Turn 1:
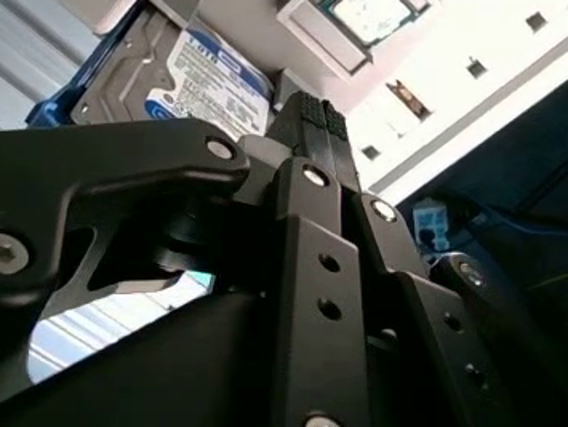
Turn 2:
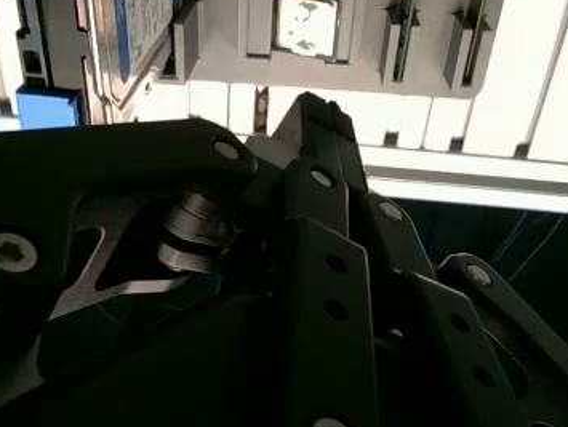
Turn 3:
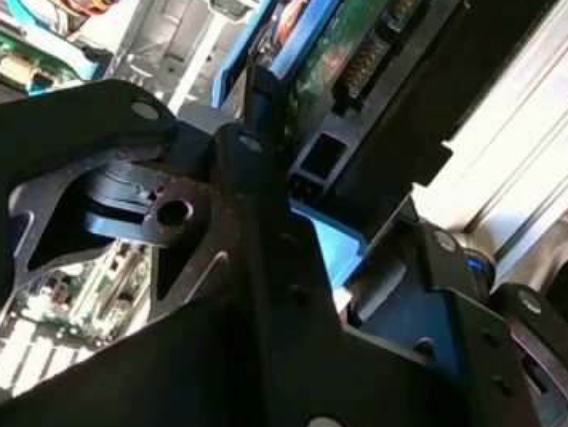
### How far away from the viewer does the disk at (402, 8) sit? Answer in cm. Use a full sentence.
The distance from the camera to the disk at (402, 8) is 11.1 cm.

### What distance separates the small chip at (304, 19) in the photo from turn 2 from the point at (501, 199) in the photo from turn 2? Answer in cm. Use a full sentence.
The small chip at (304, 19) in the photo from turn 2 and the point at (501, 199) in the photo from turn 2 sit about 17.3 cm from each other.

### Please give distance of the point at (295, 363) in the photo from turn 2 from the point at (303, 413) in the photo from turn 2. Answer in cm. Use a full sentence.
The distance from the point at (295, 363) in the photo from turn 2 to the point at (303, 413) in the photo from turn 2 is 0.7 cm.

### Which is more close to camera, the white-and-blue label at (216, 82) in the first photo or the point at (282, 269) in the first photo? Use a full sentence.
From the camera's viewpoint, the closer of the white-and-blue label at (216, 82) in the first photo and the point at (282, 269) in the first photo is the point at (282, 269) in the first photo.

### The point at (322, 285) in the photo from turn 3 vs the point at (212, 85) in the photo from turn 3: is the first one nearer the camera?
Yes.

